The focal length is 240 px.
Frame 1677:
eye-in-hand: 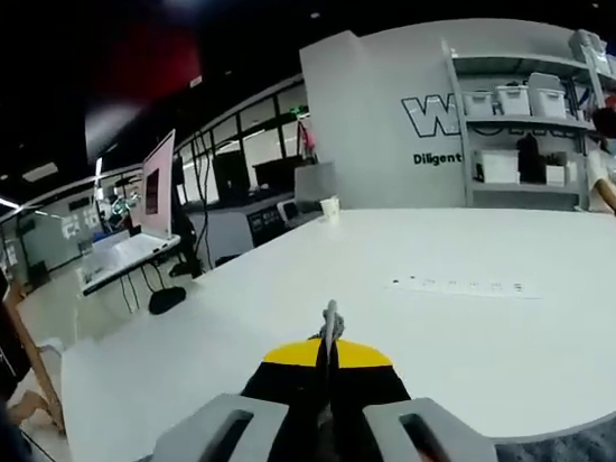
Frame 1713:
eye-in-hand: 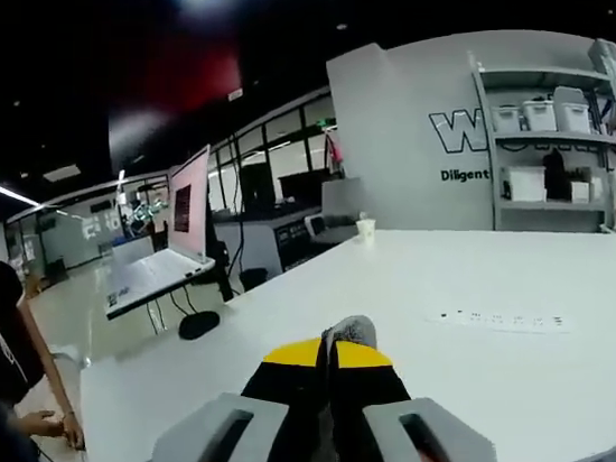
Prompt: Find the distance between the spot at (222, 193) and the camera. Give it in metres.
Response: 5.38

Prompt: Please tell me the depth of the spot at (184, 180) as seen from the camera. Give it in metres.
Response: 0.55

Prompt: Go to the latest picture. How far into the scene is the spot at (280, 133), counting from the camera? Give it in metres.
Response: 4.13

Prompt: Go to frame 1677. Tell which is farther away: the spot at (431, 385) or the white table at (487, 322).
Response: white table at (487, 322)

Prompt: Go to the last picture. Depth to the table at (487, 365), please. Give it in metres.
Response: 0.20

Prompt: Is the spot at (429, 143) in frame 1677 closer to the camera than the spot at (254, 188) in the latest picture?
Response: yes

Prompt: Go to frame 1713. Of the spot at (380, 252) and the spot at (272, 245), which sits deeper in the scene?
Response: spot at (272, 245)

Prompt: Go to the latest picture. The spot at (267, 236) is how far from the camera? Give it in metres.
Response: 2.21

